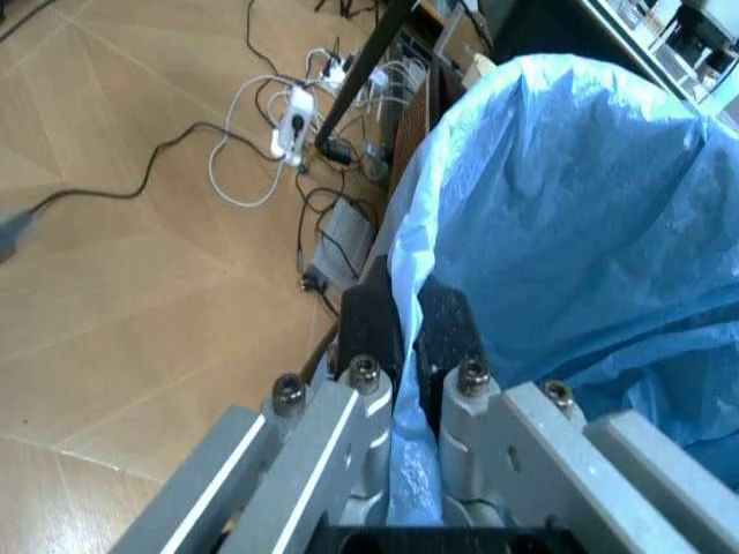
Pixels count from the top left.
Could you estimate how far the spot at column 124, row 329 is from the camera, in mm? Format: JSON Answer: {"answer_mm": 752}
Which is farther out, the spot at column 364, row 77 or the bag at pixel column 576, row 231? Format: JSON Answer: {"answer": "spot at column 364, row 77"}
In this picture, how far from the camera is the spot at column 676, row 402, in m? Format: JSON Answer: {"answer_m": 0.194}
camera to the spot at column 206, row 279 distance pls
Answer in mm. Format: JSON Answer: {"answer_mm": 894}
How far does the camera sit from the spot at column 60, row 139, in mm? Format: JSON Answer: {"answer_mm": 853}
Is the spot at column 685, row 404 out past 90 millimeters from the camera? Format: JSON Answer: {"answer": true}
